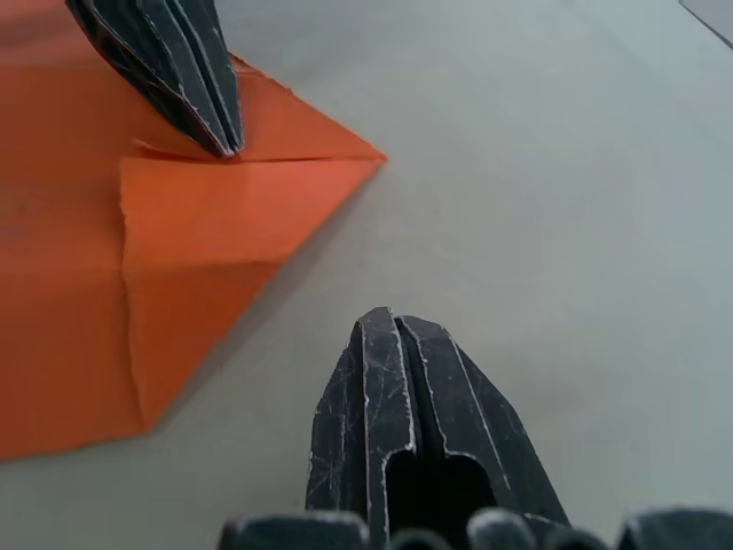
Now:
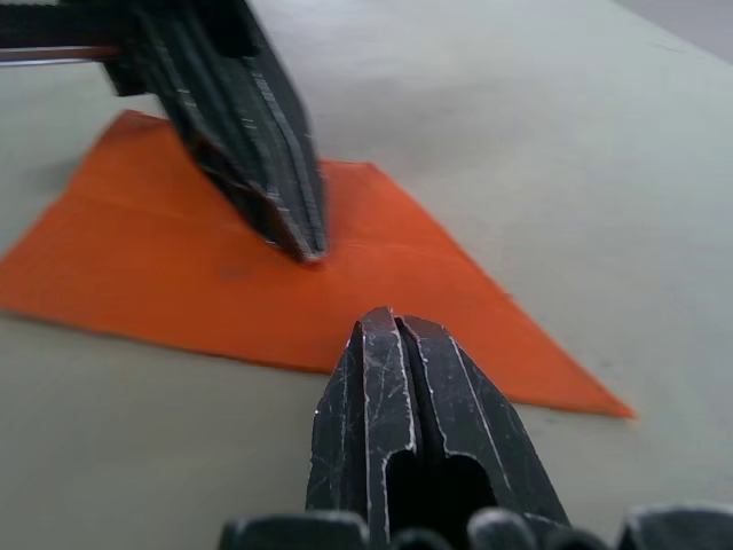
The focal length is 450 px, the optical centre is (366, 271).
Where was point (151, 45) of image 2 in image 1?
out of view
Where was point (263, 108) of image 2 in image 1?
moved
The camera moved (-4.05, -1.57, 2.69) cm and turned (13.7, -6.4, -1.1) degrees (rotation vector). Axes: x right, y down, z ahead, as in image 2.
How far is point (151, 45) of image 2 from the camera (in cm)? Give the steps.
Same point in image 1: out of view, so can't triangulate
Depth by eye: about 10.9 cm
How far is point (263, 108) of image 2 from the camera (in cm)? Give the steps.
Same point in image 1: it moved, so can't triangulate
Depth by eye: about 11.1 cm
